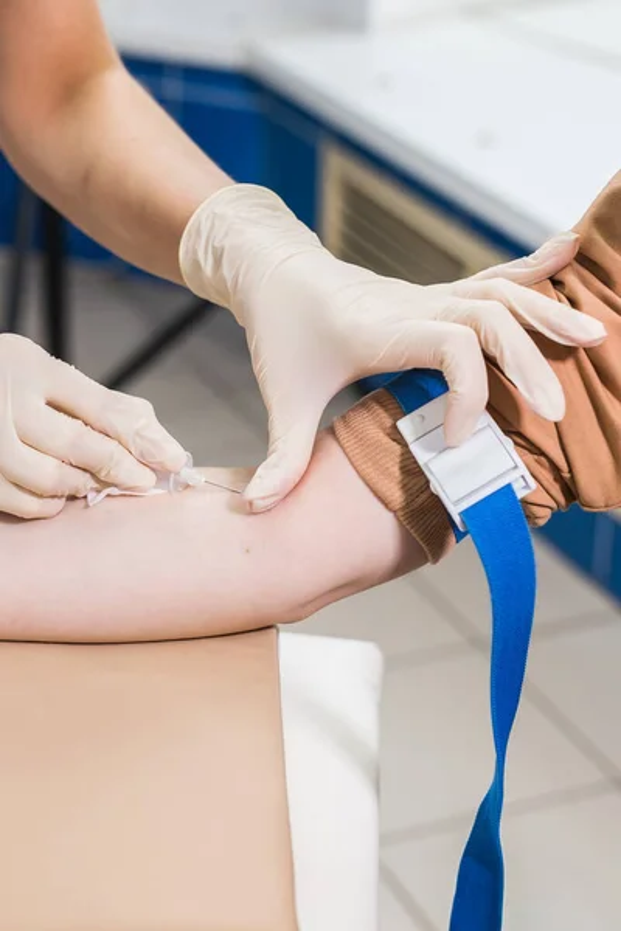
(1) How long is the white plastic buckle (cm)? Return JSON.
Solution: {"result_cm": 6.1}
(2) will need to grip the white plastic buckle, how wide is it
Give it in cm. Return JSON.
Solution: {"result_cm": 4.0}
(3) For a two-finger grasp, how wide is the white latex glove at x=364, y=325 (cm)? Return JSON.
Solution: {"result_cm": 11.4}
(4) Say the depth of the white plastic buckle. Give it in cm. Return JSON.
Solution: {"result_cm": 91.5}
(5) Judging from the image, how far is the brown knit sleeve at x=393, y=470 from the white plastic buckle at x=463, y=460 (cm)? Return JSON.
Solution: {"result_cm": 5.4}
